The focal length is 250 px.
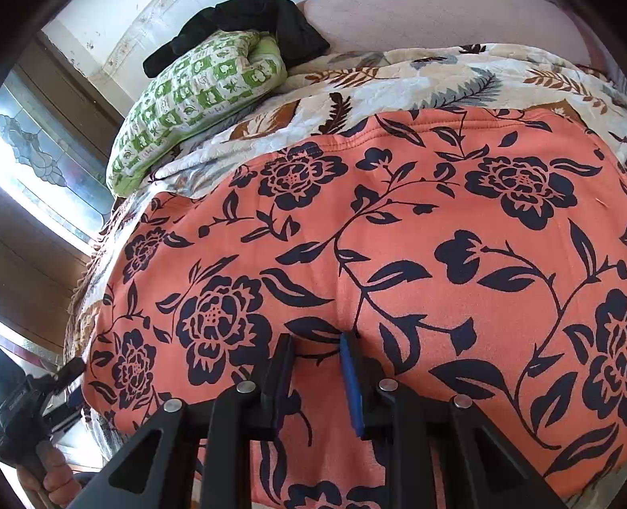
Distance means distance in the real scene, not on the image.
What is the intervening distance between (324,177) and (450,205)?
95mm

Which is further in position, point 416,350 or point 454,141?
point 454,141

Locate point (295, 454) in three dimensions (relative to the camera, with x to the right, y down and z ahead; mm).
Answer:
(-9, 90, 85)

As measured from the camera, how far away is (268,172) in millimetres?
210

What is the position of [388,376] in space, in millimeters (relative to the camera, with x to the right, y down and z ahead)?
(33, 53, 95)

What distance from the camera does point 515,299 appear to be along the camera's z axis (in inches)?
3.40

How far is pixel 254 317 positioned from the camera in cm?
13.3

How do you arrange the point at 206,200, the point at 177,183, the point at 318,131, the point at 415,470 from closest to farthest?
the point at 415,470 → the point at 206,200 → the point at 318,131 → the point at 177,183

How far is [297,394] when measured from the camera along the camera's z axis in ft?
0.336

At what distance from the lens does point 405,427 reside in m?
0.054

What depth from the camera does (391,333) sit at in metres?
0.105

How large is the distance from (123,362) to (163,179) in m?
0.383

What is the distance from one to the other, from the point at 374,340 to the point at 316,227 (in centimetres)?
8.1

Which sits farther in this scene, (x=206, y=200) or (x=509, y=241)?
(x=206, y=200)

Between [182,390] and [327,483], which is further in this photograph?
[182,390]

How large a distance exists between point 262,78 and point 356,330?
0.413m

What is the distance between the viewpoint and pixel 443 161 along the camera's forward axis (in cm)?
14.9

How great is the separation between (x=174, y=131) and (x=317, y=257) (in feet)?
1.529

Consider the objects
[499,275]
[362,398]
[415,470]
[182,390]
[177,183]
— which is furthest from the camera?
[177,183]

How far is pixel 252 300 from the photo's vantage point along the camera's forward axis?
0.140m

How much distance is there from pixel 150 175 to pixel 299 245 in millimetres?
509

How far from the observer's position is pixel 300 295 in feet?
0.434

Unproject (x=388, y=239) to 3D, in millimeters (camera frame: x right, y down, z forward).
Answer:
(41, -8, 130)
